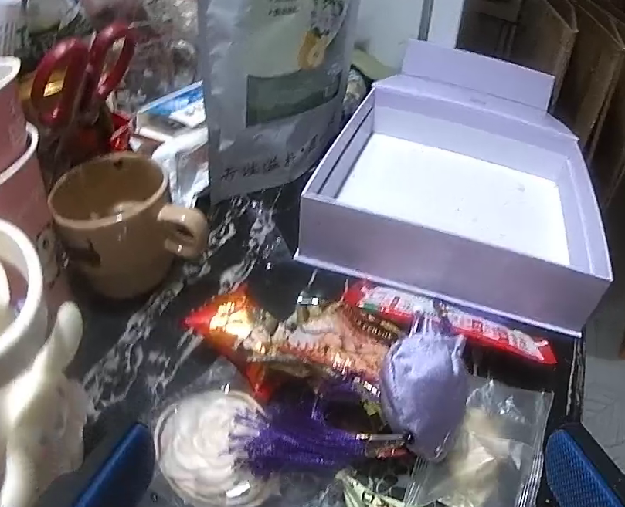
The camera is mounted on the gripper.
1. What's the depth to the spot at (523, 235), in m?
About 0.38m.
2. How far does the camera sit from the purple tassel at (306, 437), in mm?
About 207mm.
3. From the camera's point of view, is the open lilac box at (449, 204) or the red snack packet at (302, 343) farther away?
The open lilac box.
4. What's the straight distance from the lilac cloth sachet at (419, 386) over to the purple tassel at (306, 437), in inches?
About 2in.
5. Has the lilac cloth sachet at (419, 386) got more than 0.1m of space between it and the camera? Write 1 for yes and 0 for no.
1
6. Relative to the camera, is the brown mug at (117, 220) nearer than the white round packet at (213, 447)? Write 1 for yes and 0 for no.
0
